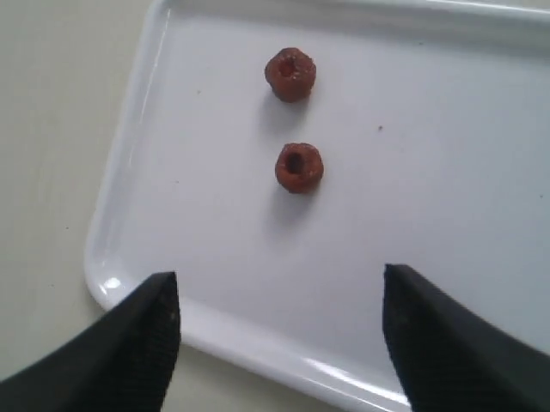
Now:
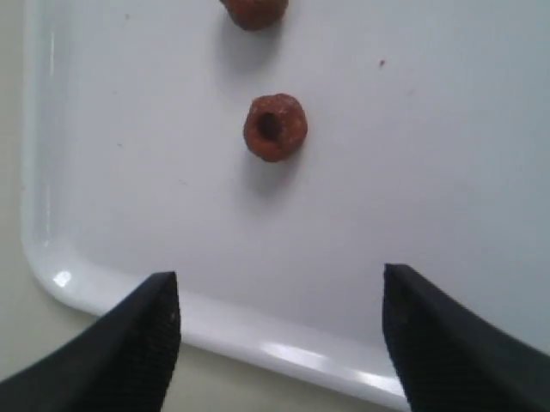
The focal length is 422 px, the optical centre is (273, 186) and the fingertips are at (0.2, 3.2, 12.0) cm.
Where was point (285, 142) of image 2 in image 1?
[306, 174]
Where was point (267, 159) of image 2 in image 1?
[291, 189]
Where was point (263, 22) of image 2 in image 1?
[296, 96]
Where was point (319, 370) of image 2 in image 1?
[325, 385]
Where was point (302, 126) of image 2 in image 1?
[320, 165]
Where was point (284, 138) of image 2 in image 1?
[305, 171]
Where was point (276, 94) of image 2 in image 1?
[302, 143]
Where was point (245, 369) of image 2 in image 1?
[256, 385]
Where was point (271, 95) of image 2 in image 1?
[298, 143]
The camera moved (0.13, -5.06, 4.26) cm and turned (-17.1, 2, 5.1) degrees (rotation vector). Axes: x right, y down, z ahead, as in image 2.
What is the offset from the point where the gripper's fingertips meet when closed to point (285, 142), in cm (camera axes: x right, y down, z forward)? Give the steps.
In image 1: (306, 174)
Lens distortion: small
Corrected for the turn = (306, 174) rotated by (17.1, -2, -5.1) degrees = (285, 41)
Parallax in y = 41 - 142 = -101 px
Pixels from centre = 41 - 186 = -145 px
Depth = (focal length * move down - pixels from centre * move ahead) / parallax = (422 * (-5.06) - (-145) * 4.26) / (-101) = (-2135.32 - (-617.7)) / (-101) = -1517.62 / (-101) = 15.0 cm
Right of the camera = (x - centre x) * depth / focal length = (285 - 273) * 15.0 / 422 = 0.4 cm
Down from the camera = (y - centre y) * depth / focal length = (142 - 186) * 15.0 / 422 = -1.6 cm
From the fingertips = (right, down, depth) - fingertips = (0.4, -1.6, 15.0) - (0.2, 3.2, 12.0) = (0.2, -4.8, 3.0) cm
Between the fingers? no
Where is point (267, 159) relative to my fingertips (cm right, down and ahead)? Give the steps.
In image 1: (291, 189)
Lens distortion: small
Corrected for the turn = (291, 189) rotated by (17.1, -2, -5.1) degrees = (271, 59)
Parallax in y = 59 - 159 = -100 px
Pixels from centre = 59 - 186 = -127 px
Depth = (focal length * move down - pixels from centre * move ahead) / parallax = (422 * (-5.06) - (-127) * 4.26) / (-100) = (-2135.32 - (-541.02)) / (-100) = -1594.3 / (-100) = 15.9 cm
Right of the camera = (x - centre x) * depth / focal length = (267 - 273) * 15.9 / 422 = -0.2 cm
Down from the camera = (y - centre y) * depth / focal length = (159 - 186) * 15.9 / 422 = -1.0 cm
From the fingertips = (right, down, depth) - fingertips = (-0.2, -1.0, 15.9) - (0.2, 3.2, 12.0) = (-0.4, -4.2, 3.9) cm
Between the fingers? no
